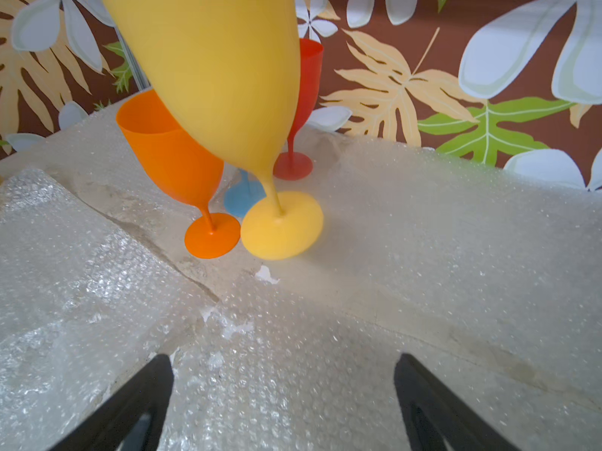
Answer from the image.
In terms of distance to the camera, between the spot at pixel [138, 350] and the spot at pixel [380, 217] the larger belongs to the spot at pixel [380, 217].
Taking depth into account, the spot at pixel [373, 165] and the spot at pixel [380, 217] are 116 millimeters apart.
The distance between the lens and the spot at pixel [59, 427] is 199 millimeters.
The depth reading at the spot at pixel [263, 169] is 157 millimeters.
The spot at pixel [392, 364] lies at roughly 245 millimeters from the camera.
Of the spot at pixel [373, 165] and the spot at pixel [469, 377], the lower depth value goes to the spot at pixel [469, 377].
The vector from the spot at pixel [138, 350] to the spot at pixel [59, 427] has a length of 73 millimeters.
